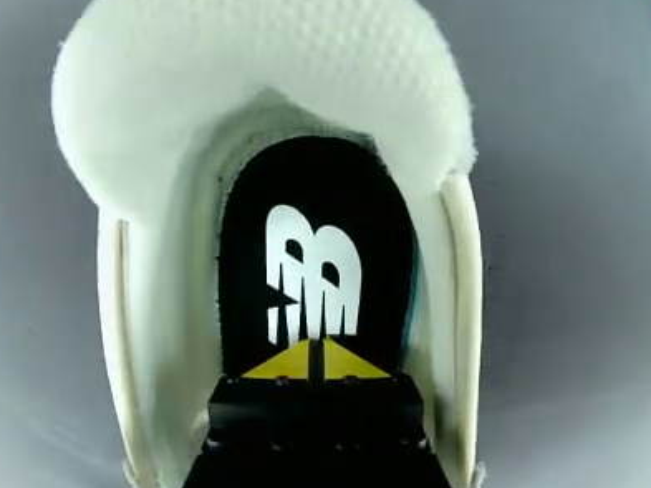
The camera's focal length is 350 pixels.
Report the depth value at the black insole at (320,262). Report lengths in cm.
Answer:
11.9
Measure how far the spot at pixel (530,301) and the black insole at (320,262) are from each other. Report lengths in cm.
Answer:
10.4
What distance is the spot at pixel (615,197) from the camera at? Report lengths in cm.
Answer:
13.7
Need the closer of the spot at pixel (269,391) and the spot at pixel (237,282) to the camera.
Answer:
spot at pixel (269,391)
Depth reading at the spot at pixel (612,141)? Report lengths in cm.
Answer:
13.2
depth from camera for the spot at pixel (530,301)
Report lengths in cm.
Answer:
14.3
